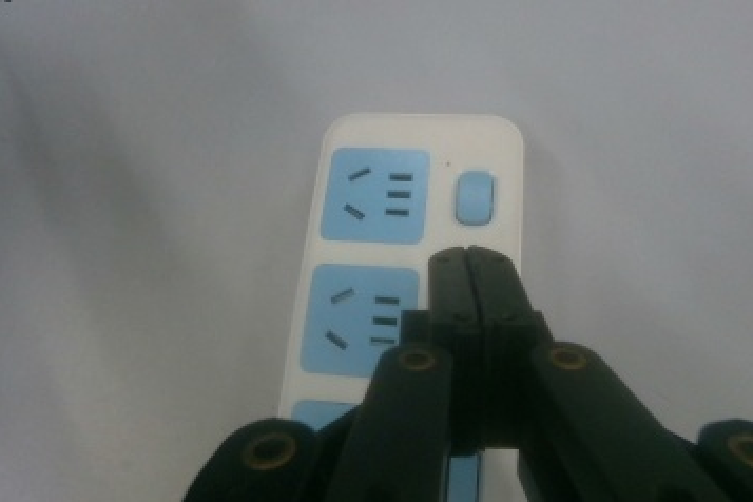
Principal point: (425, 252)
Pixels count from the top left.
**Question:** Taking the camera as the origin, where is the end switch? Express it as x, y, z in centimetres along x right, y down, z forward.
**Answer:** (1.6, -1.9, 14.8)

**Question:** Please provide the camera-relative position of the strip as an (x, y, z) triple in centimetres, using the convention x right, y down, z forward.
**Answer:** (-2.0, -3.6, 15.8)

